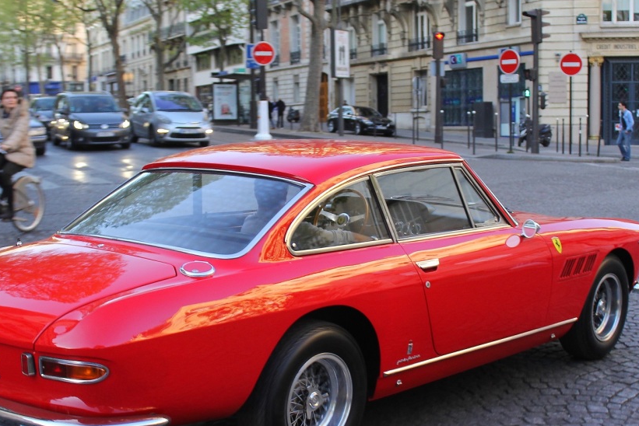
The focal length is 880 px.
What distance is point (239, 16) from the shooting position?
5024 cm

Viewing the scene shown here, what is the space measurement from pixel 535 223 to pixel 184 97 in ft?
75.1

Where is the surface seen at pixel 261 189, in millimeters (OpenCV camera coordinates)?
(-271, -110, 4085)

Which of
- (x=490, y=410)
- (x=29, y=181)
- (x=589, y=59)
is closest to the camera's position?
(x=490, y=410)

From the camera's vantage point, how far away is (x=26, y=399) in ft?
10.5

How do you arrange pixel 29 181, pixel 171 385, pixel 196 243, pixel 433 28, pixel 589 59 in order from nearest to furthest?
1. pixel 171 385
2. pixel 196 243
3. pixel 29 181
4. pixel 589 59
5. pixel 433 28

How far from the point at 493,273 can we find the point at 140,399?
6.87 feet

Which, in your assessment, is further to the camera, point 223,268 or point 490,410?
point 490,410

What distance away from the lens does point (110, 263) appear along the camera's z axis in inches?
142

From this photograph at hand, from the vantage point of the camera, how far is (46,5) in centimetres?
6339

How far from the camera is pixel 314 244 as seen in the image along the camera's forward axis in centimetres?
387

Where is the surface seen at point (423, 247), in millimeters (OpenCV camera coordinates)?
(506, 168, 4272)

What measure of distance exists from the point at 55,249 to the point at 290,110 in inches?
1881

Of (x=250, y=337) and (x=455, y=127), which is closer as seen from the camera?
(x=250, y=337)

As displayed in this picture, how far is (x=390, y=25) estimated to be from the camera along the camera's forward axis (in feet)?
155

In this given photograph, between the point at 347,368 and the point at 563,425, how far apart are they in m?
1.25

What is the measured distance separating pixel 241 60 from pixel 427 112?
27363mm

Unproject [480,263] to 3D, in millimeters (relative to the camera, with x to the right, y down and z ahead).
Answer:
(815, 254, 4449)

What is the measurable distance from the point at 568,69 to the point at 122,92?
124ft

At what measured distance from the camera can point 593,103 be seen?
3741cm

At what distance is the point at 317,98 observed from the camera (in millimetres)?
35485

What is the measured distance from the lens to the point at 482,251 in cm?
451
